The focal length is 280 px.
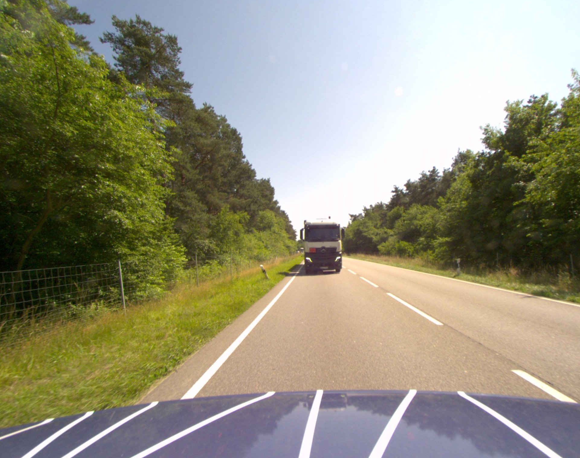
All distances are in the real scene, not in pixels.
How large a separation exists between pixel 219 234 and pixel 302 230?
13.3m

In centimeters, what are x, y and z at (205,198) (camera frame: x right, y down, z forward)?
(-855, -303, 3014)

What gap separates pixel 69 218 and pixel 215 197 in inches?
543

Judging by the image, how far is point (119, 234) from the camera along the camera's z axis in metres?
10.7

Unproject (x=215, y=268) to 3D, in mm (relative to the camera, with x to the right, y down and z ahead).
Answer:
(-6578, 3606, 25302)

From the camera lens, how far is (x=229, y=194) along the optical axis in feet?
107

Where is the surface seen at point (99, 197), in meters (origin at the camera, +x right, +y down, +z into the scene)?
(-5.55, -0.89, 8.92)

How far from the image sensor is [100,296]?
1029 cm

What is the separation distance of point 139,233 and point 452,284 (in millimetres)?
13425

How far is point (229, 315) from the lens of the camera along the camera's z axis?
7.09 meters

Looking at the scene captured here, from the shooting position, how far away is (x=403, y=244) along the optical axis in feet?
140

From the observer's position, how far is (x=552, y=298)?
22.9ft

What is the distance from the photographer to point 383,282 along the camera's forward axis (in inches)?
497

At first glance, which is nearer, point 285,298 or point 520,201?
point 285,298

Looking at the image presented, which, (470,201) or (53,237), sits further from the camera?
(470,201)

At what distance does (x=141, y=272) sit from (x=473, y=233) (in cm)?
2215

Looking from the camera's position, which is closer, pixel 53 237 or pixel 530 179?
pixel 53 237

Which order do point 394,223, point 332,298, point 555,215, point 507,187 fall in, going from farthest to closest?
1. point 394,223
2. point 507,187
3. point 555,215
4. point 332,298

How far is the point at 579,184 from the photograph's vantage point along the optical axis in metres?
11.6

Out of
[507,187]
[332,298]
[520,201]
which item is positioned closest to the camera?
[332,298]

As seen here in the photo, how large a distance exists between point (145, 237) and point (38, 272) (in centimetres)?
537

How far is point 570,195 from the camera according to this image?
37.3 ft

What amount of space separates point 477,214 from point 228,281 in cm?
1788
